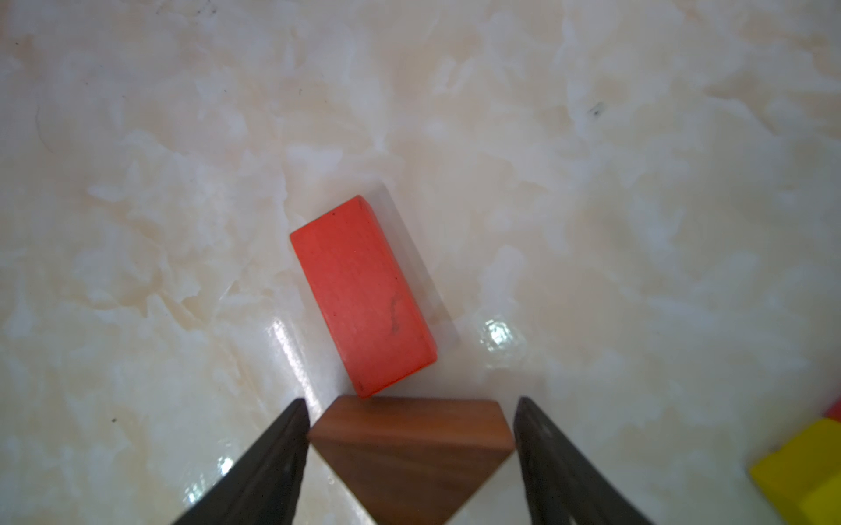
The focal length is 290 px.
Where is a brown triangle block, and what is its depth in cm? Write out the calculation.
Location: (410, 449)
Opposite edges: (323, 459), (501, 464)
Apparent size = √((501 - 323)² + (464 - 459)²) = 178 px
Physical size ≈ 4.7 cm
Distance = focal length × physical size / apparent size = 290 × 4.7 / 178 = 7.7 cm
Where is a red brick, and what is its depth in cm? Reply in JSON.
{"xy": [364, 296], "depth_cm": 10.0}
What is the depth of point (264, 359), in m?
0.115
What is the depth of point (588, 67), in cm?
11.3
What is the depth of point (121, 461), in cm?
11.8
